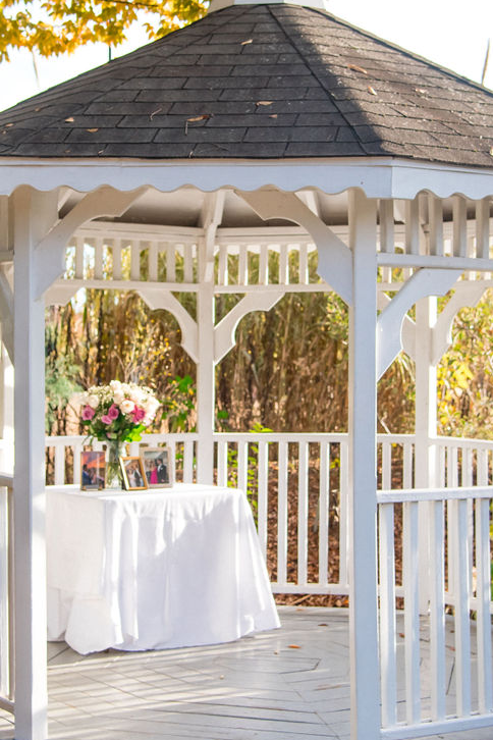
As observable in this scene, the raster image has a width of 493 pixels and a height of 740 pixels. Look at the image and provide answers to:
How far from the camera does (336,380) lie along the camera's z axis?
1059 cm

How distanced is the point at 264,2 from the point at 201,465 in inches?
114

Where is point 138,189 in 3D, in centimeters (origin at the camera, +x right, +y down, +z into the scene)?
(-42, -71, 469)

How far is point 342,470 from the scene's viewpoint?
7.19 meters

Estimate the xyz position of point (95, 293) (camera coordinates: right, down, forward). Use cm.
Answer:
(-133, -68, 1063)

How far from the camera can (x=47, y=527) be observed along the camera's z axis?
21.5ft

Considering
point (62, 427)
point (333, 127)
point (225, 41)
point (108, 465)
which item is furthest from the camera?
point (62, 427)

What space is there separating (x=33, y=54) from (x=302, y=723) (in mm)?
5414

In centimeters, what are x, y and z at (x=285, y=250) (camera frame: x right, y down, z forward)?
(24, -74, 745)

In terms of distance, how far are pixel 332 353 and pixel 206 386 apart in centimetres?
319

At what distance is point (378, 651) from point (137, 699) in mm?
1296

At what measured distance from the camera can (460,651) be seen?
16.0ft

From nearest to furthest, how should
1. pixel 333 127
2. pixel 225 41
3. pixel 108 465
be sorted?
pixel 333 127
pixel 225 41
pixel 108 465

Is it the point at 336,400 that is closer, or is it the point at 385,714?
the point at 385,714

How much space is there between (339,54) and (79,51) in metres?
3.49

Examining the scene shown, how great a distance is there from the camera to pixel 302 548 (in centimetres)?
741

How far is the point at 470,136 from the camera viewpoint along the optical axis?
191 inches

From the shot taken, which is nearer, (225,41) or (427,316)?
(225,41)

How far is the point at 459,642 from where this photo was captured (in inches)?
193

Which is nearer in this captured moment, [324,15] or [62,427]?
[324,15]

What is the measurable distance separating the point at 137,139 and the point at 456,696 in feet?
9.00

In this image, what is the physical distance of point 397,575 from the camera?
9892 millimetres

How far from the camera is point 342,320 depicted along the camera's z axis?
1054 centimetres
